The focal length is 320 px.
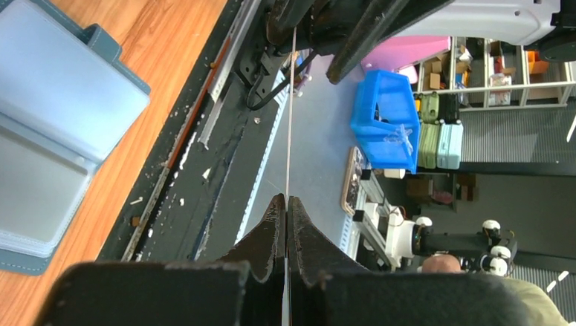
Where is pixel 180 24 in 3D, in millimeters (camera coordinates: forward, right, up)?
(314, -105, 137)

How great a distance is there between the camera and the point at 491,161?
4087 mm

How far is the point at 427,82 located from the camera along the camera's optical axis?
434.9 centimetres

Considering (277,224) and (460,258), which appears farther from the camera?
(460,258)

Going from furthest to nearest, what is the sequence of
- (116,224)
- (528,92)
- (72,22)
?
1. (528,92)
2. (116,224)
3. (72,22)

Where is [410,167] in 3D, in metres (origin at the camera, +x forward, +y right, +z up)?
(0.814, 0.312, -0.011)

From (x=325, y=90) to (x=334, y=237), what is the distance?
0.299m

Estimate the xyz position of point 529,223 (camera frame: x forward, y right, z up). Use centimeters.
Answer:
(391.1, 298.6, -75.2)

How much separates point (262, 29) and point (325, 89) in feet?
0.732

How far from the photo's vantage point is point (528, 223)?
12.868ft

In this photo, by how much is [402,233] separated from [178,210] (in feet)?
2.700

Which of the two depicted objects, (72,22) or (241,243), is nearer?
(241,243)

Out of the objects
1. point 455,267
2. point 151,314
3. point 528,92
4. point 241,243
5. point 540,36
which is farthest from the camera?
point 528,92

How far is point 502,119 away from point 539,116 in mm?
396

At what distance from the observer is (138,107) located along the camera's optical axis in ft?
0.788

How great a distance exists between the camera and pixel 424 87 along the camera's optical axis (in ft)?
14.353

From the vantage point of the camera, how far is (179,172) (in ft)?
1.039

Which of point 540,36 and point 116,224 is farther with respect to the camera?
point 540,36

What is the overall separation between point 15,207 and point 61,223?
2.8 cm

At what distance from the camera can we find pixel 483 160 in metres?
4.131

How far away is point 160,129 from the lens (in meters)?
0.296

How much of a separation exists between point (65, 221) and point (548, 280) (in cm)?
478.3

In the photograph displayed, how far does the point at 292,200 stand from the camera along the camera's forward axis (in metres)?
0.132
